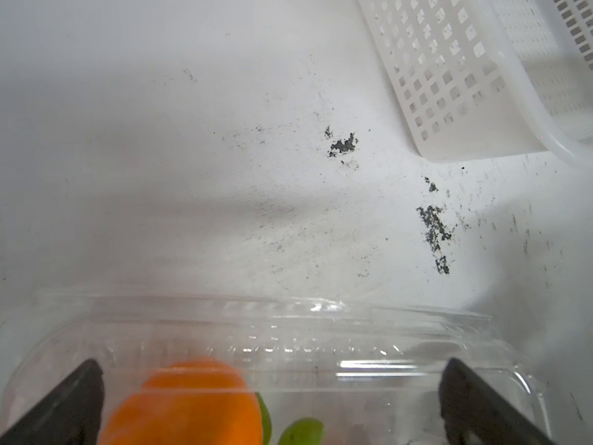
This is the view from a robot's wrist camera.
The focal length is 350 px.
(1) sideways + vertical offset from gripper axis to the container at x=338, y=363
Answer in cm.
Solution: 4.0 cm to the right, 9.1 cm down.
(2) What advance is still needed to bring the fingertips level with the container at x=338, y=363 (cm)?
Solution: 7.2 cm.
